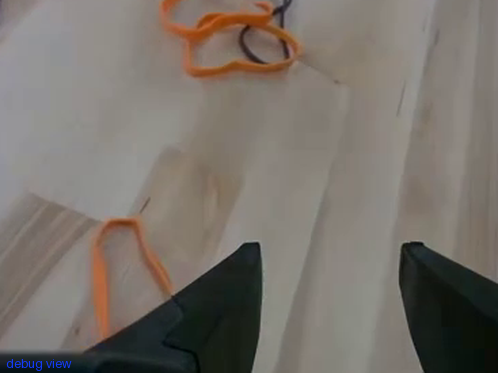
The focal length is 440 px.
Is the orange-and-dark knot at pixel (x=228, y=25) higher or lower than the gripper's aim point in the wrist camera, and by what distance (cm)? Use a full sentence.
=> Aligning the fingers with the orange-and-dark knot at pixel (x=228, y=25), as seen in the wrist camera, takes a vertical move of 5.6 centimetres up.
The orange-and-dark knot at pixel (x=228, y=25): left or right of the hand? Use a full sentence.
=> Relative to my fingers, the orange-and-dark knot at pixel (x=228, y=25) is on my left.
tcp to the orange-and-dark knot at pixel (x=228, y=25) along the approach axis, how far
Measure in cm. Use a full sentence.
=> The approach depth from the fingertips to the orange-and-dark knot at pixel (x=228, y=25) is about 18.1 centimetres.
